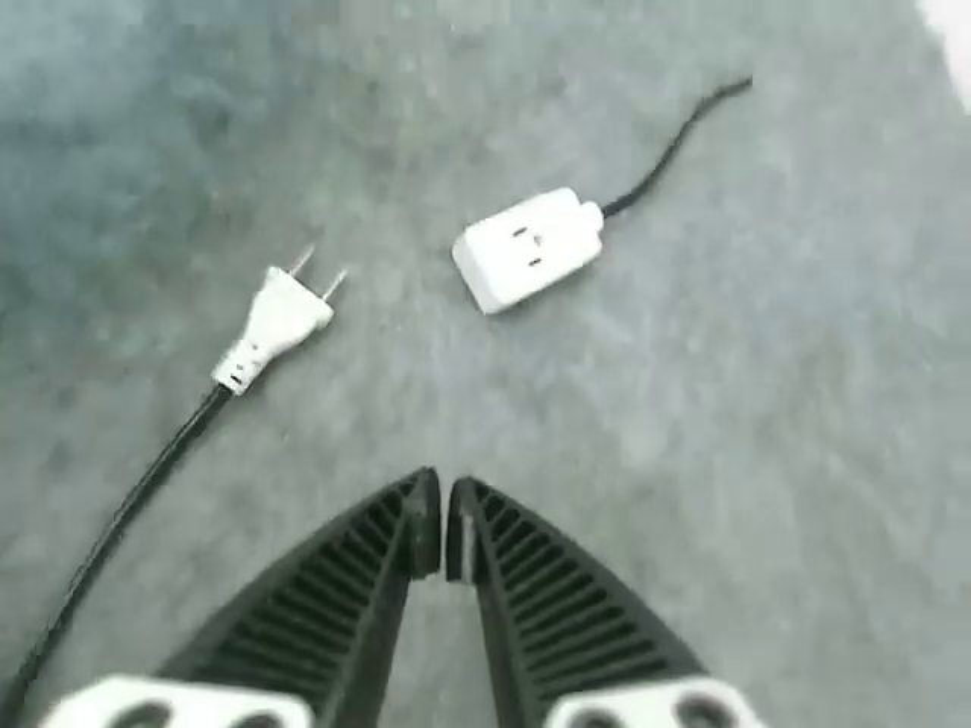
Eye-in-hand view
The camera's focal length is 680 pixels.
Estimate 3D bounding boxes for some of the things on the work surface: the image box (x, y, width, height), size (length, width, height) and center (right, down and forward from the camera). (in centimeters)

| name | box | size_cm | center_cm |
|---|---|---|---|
| white power plug | [452, 188, 152, 126] | [5.8, 3.0, 1.9] | [1.7, -4.2, 24.8] |

